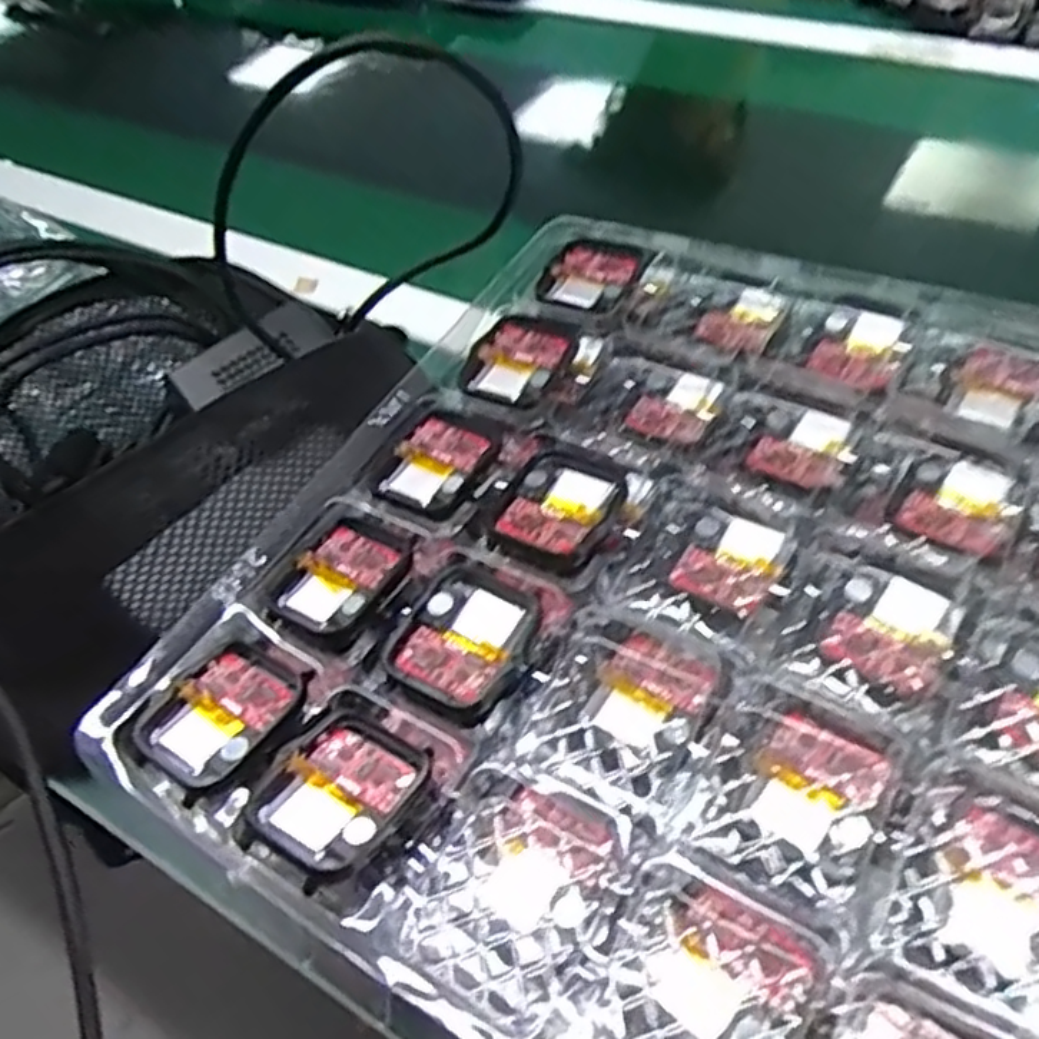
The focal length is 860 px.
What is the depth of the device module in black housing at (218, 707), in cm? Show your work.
Edges: (164, 772), (280, 662)
Actual size ≈ 4.7 cm
Size in pixels = √((280 - 164)² + (772 - 662)²) = 160 px
Distance from the camera = focal length × actual size / size in pixels = 860 × 4.7 / 160 = 25.3 cm
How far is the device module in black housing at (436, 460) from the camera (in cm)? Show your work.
Edges: (462, 418), (412, 511)
Actual size ≈ 3.8 cm
Size in pixels = √((462 - 412)² + (511 - 418)²) = 106 px
Distance from the camera = focal length × actual size / size in pixels = 860 × 3.8 / 106 = 30.8 cm
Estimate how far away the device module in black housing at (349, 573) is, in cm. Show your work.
Edges: (383, 528), (292, 624)
Actual size ≈ 4.3 cm
Size in pixels = √((383 - 292)² + (624 - 528)²) = 132 px
Distance from the camera = focal length × actual size / size in pixels = 860 × 4.3 / 132 = 28.0 cm
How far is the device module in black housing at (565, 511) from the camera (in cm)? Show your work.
Edges: (583, 452), (529, 563)
Actual size ≈ 4.1 cm
Size in pixels = √((583 - 529)² + (563 - 452)²) = 123 px
Distance from the camera = focal length × actual size / size in pixels = 860 × 4.1 / 123 = 28.7 cm
